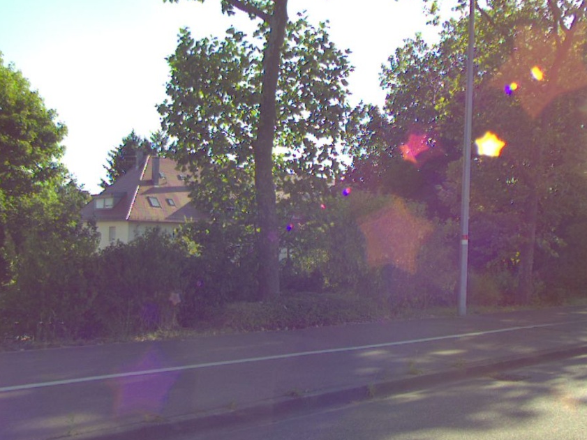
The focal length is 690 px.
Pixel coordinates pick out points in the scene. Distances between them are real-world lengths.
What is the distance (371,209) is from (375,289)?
173 centimetres

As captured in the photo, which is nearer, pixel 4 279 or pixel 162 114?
pixel 4 279

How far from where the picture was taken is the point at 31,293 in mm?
10493

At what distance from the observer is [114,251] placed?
1156cm

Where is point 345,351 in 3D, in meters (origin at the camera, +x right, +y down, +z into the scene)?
(0.68, 1.72, 9.41)

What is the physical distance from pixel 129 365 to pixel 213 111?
734 cm

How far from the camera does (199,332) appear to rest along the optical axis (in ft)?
34.2

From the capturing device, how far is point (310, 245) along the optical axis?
45.9ft

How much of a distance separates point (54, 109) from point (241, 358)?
24597 millimetres

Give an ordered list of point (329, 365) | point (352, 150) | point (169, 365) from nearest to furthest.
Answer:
point (169, 365)
point (329, 365)
point (352, 150)

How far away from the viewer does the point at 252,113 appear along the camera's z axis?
40.6 feet

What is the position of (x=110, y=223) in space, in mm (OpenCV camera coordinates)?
(-16953, 267, 62787)

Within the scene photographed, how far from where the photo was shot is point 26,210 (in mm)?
28572

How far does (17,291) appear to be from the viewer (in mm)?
10001

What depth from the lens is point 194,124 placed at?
41.7 feet

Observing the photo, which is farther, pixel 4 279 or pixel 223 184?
pixel 223 184

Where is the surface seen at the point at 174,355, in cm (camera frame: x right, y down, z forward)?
(-147, 161, 835)

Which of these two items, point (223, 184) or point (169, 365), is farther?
point (223, 184)

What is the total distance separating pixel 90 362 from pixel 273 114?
776 centimetres

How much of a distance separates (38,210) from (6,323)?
1791 centimetres

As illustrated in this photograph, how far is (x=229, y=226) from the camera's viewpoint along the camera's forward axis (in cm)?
1267

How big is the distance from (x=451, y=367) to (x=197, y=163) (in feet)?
22.7

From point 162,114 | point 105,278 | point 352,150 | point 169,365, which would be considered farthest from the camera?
point 352,150
